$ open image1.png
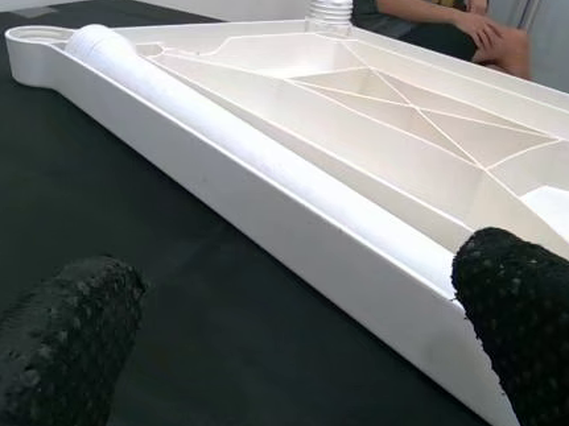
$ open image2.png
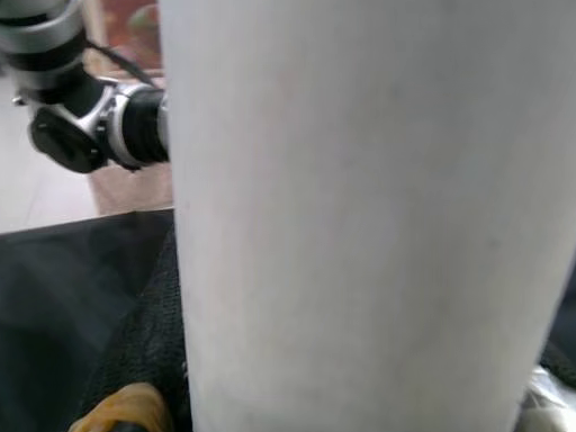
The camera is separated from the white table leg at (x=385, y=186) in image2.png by 4.4 cm.
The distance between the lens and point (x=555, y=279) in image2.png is 5.5 cm.
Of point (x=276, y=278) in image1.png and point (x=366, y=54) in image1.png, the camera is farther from point (x=366, y=54) in image1.png.
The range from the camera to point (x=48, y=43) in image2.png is 30.1 cm.
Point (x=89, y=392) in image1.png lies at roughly 7.4 cm from the camera.
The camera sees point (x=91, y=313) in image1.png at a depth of 7.8 cm.
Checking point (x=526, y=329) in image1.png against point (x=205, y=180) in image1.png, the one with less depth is point (x=526, y=329) in image1.png.
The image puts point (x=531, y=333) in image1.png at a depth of 8.0 cm.
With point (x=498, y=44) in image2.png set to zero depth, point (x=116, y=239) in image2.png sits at 34.1 cm.
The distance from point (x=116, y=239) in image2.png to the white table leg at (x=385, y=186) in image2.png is 37.2 cm.
